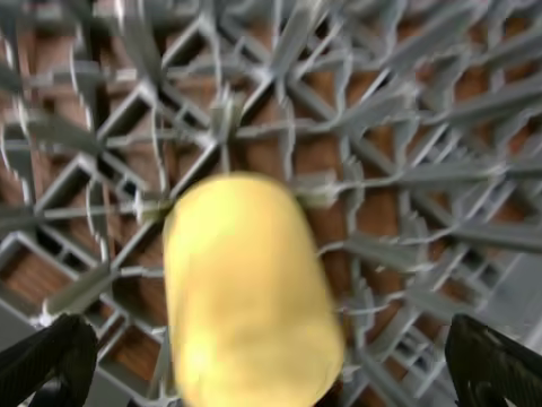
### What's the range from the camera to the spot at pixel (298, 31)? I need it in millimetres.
Around 161 mm

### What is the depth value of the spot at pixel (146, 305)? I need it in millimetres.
Around 223 mm

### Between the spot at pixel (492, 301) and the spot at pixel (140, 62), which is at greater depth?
The spot at pixel (492, 301)

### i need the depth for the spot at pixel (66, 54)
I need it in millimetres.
Around 213 mm

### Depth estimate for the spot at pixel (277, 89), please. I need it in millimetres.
Around 221 mm

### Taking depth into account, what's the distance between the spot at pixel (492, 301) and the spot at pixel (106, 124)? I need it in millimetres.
Around 265 mm

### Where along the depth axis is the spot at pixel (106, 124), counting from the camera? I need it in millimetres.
Around 205 mm

